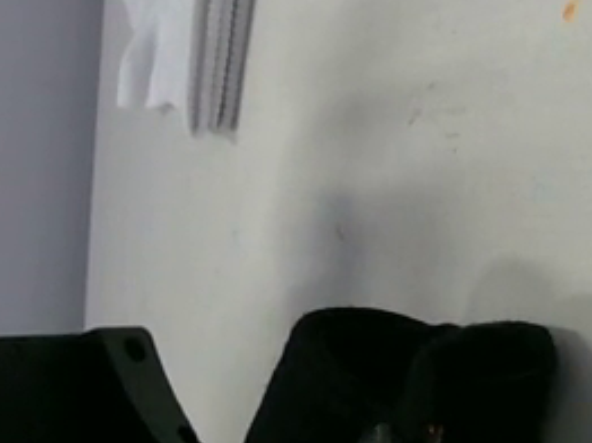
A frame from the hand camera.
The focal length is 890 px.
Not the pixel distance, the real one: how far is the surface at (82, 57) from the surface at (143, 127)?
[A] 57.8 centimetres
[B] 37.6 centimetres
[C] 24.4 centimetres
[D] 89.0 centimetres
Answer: [C]
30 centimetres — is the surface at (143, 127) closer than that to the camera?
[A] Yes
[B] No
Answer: [B]
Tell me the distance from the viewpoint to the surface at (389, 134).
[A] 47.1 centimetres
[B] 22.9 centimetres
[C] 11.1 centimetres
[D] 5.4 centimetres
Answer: [B]
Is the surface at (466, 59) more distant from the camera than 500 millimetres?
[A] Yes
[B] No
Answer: [B]
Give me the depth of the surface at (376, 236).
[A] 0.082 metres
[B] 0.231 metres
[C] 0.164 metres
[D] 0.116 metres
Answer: [B]
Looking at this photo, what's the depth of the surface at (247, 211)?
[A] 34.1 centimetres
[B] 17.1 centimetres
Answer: [A]
